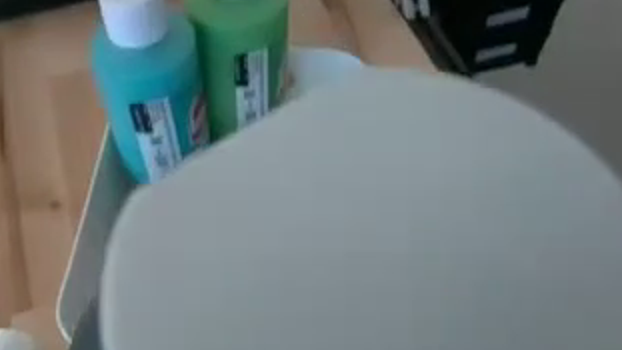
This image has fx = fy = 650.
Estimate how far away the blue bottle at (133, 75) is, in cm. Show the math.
Real span: about 4.5 cm
Edges: (98, 84), (197, 59)
Span in pixels = sqrt((197 - 98)^2 + (84 - 59)^2) = 102 px
Distance from the camera = focal length * real span / span in pixels = 650 * 4.5 / 102 = 28.7 cm
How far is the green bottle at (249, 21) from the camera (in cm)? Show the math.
Real span: about 4.3 cm
Edges: (196, 32), (286, 14)
Span in pixels = sqrt((286 - 196)^2 + (32 - 14)^2) = 92 px
Distance from the camera = focal length * real span / span in pixels = 650 * 4.3 / 92 = 30.4 cm
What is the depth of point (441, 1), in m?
0.611
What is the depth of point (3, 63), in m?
0.501
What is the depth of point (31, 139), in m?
0.455
